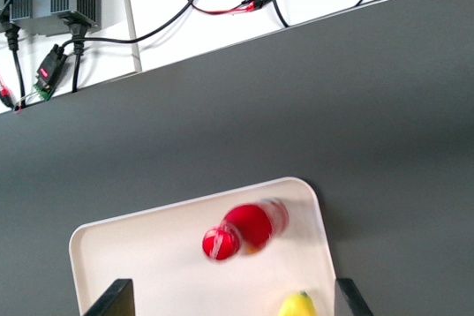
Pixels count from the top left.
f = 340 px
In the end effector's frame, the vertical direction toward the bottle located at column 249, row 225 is down.
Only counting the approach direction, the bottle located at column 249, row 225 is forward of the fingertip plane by 0.186 m.
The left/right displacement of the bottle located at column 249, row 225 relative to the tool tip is 0.006 m to the right.
